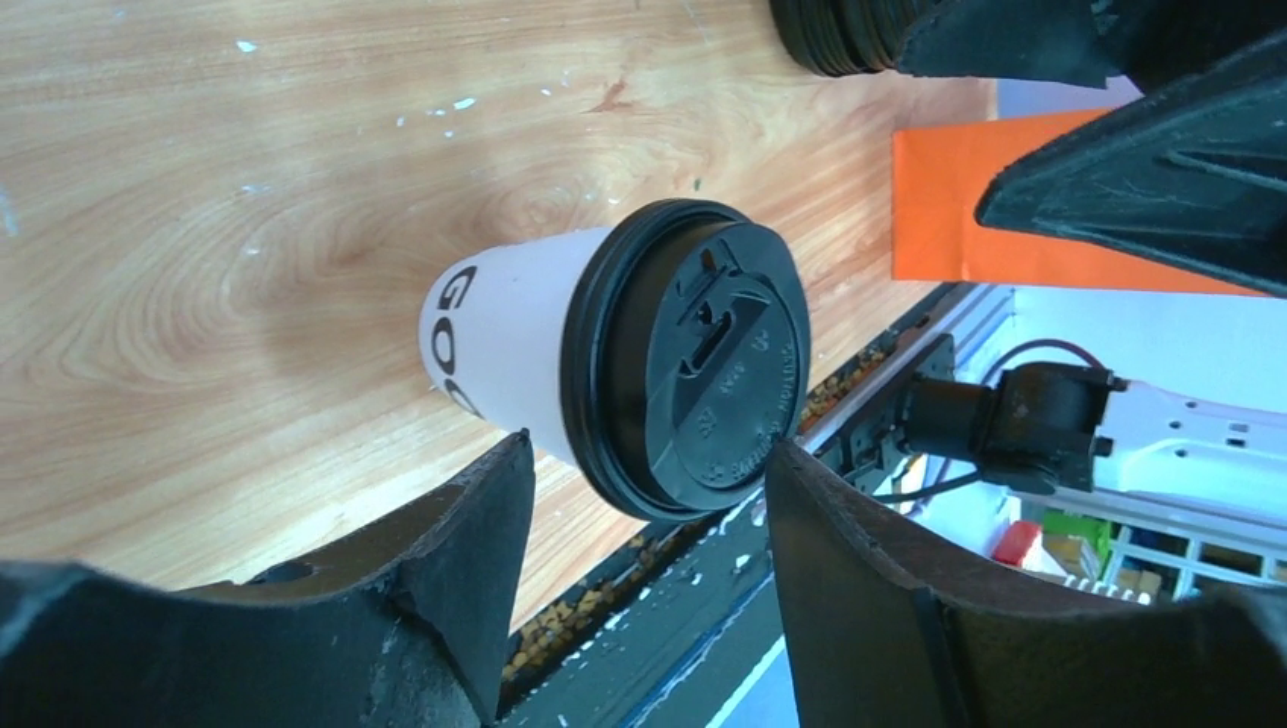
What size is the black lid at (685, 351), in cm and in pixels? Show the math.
Real span ≈ 8.4 cm
Endpoints: (685, 200), (685, 519)
Span in the image = 519 − 200 = 319 px
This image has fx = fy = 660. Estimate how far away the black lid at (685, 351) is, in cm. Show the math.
Depth = focal length × real span ÷ span in the image = 660 × 8.4 ÷ 319 = 17.4 cm
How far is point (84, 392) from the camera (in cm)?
17.1
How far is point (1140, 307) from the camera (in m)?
0.68
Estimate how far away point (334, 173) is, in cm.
20.9
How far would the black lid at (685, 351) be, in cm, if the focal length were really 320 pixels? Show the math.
Depth = focal length × real span ÷ span in the image = 320 × 8.4 ÷ 319 = 8.4 cm
